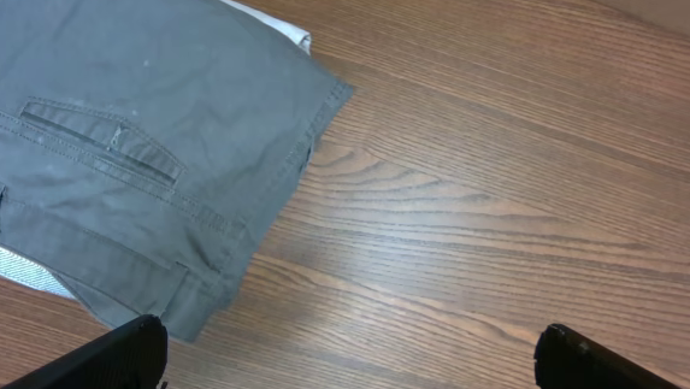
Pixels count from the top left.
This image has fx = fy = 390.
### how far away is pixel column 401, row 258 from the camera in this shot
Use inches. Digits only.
15.2

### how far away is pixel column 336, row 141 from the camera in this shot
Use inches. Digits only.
15.5

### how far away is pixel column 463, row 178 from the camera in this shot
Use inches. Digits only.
15.8

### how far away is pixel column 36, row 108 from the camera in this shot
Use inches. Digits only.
12.0

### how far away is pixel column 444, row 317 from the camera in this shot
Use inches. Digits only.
15.0

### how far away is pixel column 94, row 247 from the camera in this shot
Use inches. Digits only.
11.8

